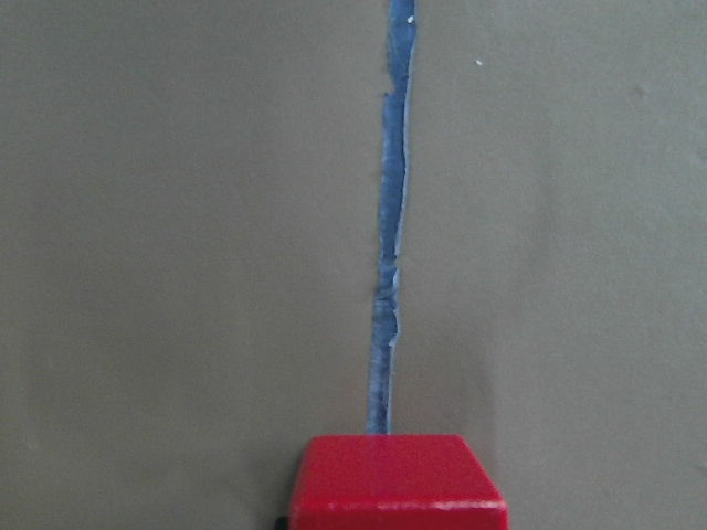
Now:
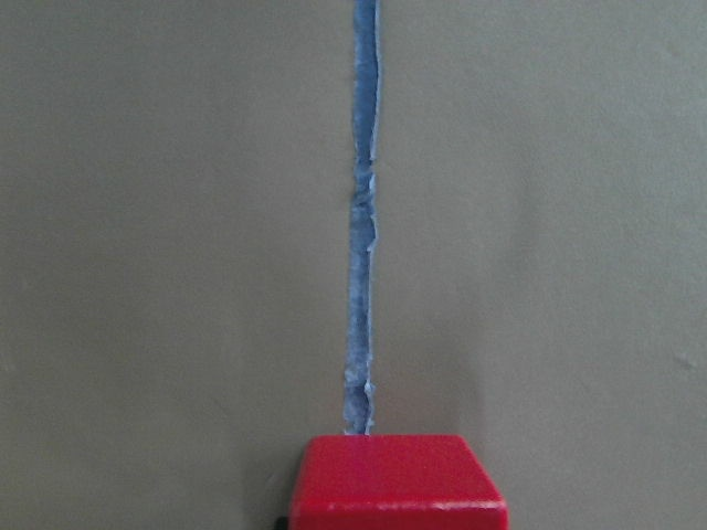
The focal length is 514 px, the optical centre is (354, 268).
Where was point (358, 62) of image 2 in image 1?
[386, 158]
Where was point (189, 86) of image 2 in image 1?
[219, 176]
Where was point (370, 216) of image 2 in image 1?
[393, 311]
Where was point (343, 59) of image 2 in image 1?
[371, 154]
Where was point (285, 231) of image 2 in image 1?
[308, 322]
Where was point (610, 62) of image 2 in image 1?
[637, 164]
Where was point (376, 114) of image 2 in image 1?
[401, 209]
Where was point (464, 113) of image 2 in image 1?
[489, 211]
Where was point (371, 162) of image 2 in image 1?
[396, 257]
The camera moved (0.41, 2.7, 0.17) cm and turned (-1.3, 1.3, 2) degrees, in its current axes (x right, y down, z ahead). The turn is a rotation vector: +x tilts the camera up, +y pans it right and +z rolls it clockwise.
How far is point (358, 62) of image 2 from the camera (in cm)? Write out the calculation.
Same point in image 1: (386, 158)
Lens distortion: small
Without the rotation = (386, 158) rotated by (1.3, -1.3, -2) degrees = (370, 145)
Disparity in y = 145 - 62 = 83 px
Pixels from centre = 145 - 268 = -123 px
Depth = (focal length · move down - pixels from centre · move ahead) / disparity = (514 · 2.7 - (-123) · 0.17) / 83 = (1387.8 - (-20.91)) / 83 = 1408.71 / 83 = 17.0 cm
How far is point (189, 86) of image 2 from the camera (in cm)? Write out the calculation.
Same point in image 1: (219, 176)
Lens distortion: small
Without the rotation = (219, 176) rotated by (1.3, -1.3, -2) degrees = (202, 168)
Disparity in y = 168 - 86 = 82 px
Pixels from centre = 168 - 268 = -100 px
Depth = (focal length · move down - pixels from centre · move ahead) / disparity = (514 · 2.7 - (-100) · 0.17) / 82 = (1387.8 - (-17)) / 82 = 1404.8 / 82 = 17.1 cm
